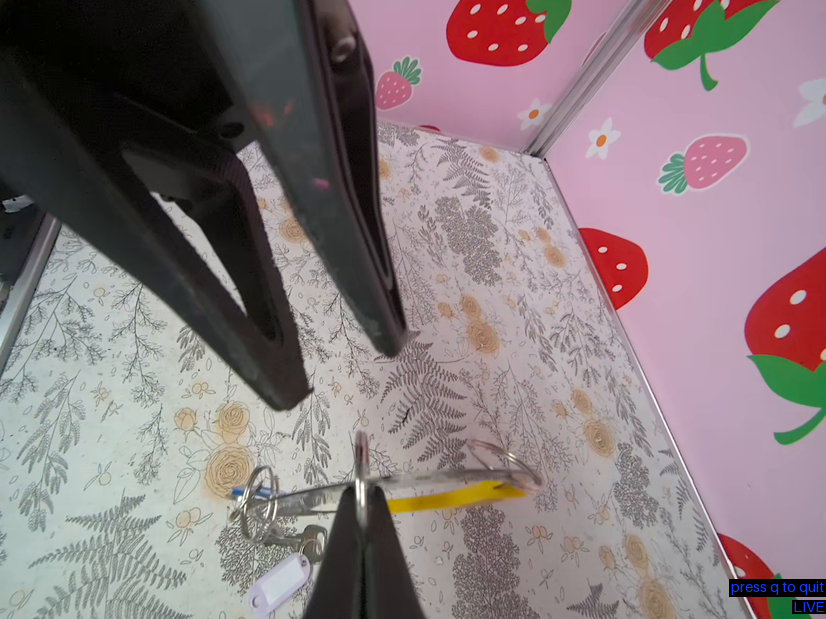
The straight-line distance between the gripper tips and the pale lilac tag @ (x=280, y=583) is 0.240 m.
